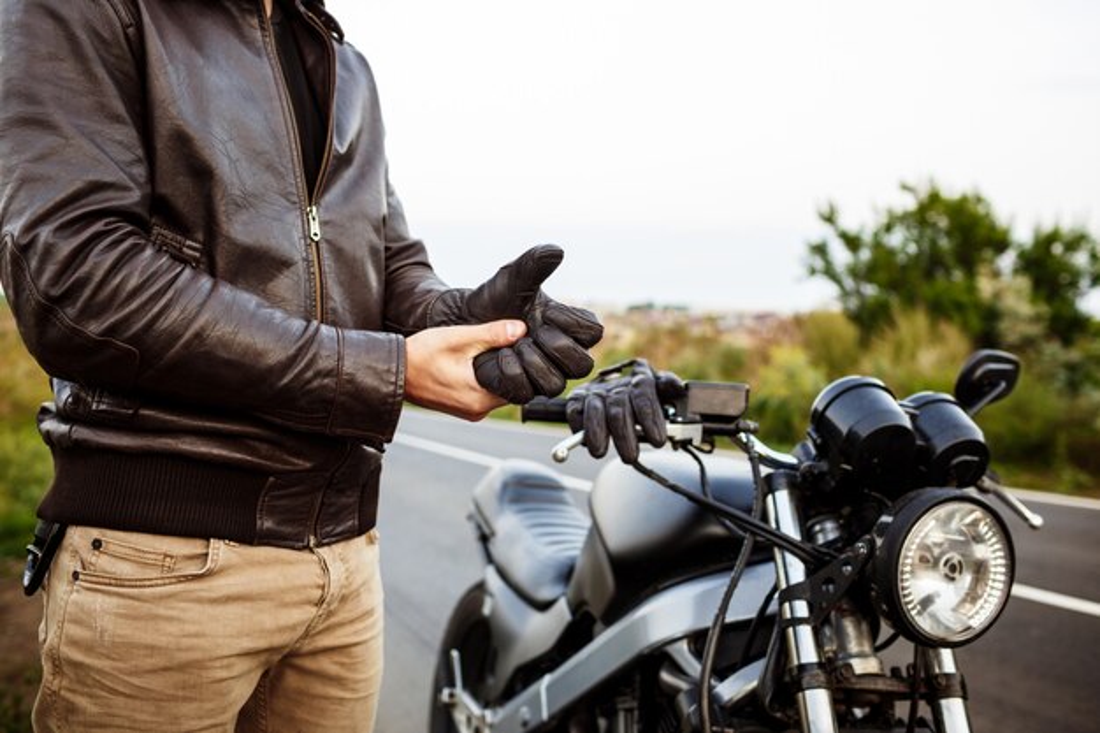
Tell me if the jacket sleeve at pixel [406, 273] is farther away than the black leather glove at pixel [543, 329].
Yes.

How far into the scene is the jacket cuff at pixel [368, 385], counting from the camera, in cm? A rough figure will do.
It's 133 cm away.

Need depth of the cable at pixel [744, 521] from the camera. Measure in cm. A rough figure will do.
Somewhere near 152 cm.

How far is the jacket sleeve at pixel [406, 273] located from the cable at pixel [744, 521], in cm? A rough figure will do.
About 53 cm apart.

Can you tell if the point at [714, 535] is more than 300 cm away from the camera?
No.

